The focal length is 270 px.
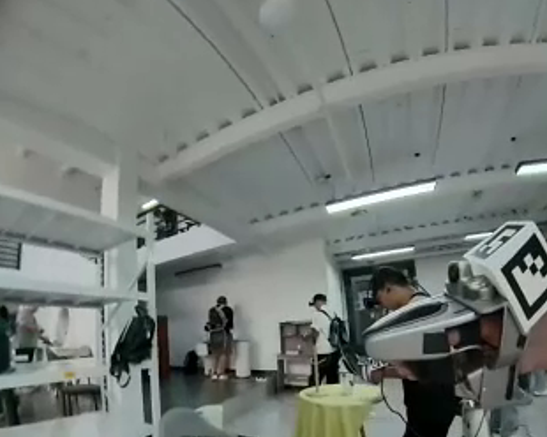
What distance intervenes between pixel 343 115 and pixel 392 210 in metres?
2.637

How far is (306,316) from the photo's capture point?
15.443 feet

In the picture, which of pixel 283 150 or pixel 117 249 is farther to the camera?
pixel 283 150

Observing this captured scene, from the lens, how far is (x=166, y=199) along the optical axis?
2887 mm

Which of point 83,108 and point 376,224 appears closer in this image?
point 83,108

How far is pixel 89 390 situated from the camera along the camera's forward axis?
1.580 metres

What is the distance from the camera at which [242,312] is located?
4.948m

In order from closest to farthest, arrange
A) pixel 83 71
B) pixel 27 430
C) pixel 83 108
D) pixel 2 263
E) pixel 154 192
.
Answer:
pixel 27 430, pixel 83 71, pixel 83 108, pixel 154 192, pixel 2 263

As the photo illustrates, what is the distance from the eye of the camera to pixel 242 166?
9.962 feet

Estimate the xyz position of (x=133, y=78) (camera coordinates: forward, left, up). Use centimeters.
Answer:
(173.8, 90.3, 105.9)

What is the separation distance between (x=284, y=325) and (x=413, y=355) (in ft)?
15.721

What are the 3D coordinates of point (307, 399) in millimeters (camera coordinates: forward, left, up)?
(1459, -280, -1101)

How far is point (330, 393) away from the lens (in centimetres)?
157.1

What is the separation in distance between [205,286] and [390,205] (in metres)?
3.703

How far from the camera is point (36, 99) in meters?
1.520

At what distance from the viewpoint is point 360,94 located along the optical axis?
1980 millimetres

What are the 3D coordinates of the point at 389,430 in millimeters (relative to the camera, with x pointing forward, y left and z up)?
(2318, -1424, -2127)

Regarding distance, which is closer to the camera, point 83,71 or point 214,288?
point 83,71

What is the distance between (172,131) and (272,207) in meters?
2.026

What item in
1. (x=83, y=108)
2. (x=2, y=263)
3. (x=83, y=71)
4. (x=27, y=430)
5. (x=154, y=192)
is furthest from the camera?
(x=2, y=263)

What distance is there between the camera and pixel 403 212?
15.481 feet

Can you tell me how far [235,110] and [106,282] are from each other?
175.8 cm

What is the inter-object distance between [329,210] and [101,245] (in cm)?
246.7
